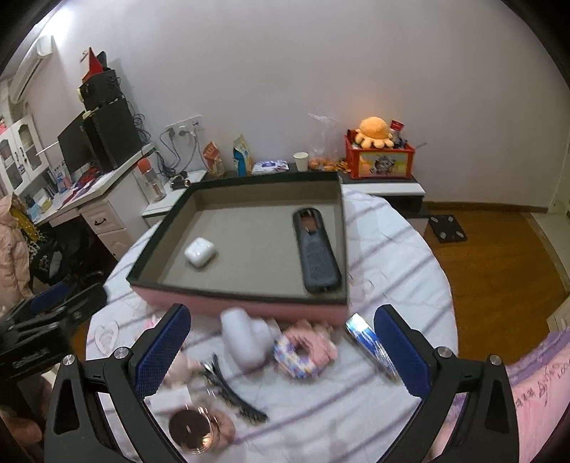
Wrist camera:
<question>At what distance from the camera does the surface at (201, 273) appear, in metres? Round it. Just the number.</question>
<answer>0.30</answer>
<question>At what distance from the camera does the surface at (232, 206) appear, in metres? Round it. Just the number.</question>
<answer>0.41</answer>
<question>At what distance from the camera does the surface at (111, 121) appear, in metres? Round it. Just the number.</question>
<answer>0.77</answer>
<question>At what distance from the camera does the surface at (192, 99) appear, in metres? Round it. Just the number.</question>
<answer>0.94</answer>
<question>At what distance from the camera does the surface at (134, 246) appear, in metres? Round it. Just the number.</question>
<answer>0.39</answer>
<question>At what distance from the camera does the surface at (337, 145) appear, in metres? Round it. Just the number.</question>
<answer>1.08</answer>
